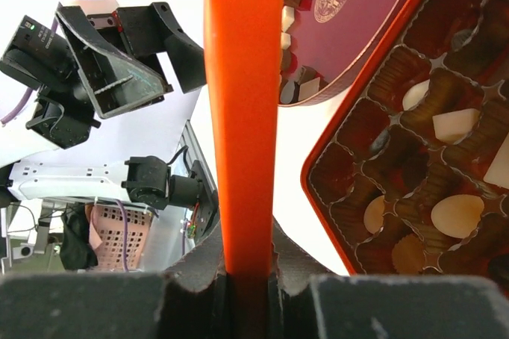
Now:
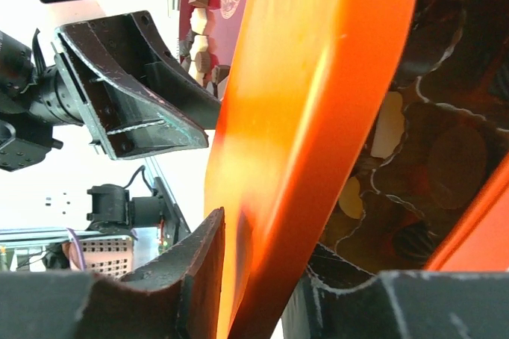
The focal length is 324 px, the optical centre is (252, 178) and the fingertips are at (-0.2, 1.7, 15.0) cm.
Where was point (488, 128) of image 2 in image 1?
out of view
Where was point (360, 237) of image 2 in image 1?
[460, 253]
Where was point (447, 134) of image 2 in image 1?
out of view
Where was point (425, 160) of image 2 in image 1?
out of view
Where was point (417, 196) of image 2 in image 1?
out of view
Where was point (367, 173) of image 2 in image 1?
[496, 198]
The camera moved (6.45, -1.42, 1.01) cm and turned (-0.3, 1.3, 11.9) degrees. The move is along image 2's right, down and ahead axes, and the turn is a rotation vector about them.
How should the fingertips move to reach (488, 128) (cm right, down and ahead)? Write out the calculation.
Match in image 1: out of view, so can't triangulate
Depth by eye: about 13.7 cm
Right of the camera = (x - centre x) * depth / focal length = (488 - 252) * 13.7 / 324 = 10.0 cm
Down from the camera = (y - centre y) * depth / focal length = (128 - 178) * 13.7 / 324 = -2.1 cm
From the fingertips = (right, down, depth) - fingertips = (10.0, -2.1, 13.7) - (-0.2, 1.7, 15.0) = (10.2, -3.8, -1.3) cm
Between the fingers? no
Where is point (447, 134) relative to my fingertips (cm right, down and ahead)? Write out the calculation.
Match in image 1: out of view, so can't triangulate
Depth by eye: about 14.9 cm
Right of the camera = (x - centre x) * depth / focal length = (447 - 252) * 14.9 / 324 = 9.0 cm
Down from the camera = (y - centre y) * depth / focal length = (134 - 178) * 14.9 / 324 = -2.0 cm
From the fingertips = (right, down, depth) - fingertips = (9.0, -2.0, 14.9) - (-0.2, 1.7, 15.0) = (9.2, -3.7, -0.1) cm
Between the fingers? no
